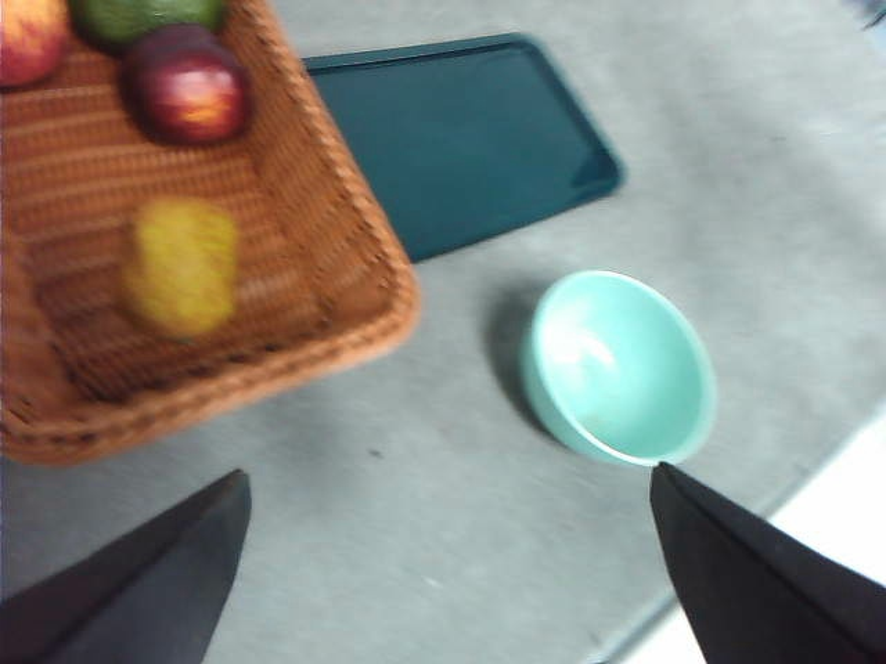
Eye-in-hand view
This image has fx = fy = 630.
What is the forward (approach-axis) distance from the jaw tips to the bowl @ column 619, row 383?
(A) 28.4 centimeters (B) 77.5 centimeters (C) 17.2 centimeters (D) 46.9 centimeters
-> (A)
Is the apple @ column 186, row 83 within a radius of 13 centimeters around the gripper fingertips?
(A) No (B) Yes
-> (A)
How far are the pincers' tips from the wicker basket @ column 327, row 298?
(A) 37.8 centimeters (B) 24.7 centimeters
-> (B)
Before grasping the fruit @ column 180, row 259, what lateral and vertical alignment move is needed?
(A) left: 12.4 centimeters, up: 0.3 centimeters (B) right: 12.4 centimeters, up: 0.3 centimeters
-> (A)
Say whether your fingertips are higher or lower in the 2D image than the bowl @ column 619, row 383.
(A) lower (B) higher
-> (A)
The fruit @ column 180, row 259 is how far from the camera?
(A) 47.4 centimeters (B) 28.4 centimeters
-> (B)
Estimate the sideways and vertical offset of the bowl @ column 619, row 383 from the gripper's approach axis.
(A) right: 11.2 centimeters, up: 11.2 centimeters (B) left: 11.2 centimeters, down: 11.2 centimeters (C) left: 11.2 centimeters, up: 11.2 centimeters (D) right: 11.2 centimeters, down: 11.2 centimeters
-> (D)
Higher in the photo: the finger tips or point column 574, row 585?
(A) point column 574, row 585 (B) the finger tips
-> (B)
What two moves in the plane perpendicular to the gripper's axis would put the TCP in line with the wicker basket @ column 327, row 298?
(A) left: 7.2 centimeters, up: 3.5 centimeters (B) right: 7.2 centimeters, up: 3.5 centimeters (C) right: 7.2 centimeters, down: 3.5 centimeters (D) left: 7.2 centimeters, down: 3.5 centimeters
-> (D)
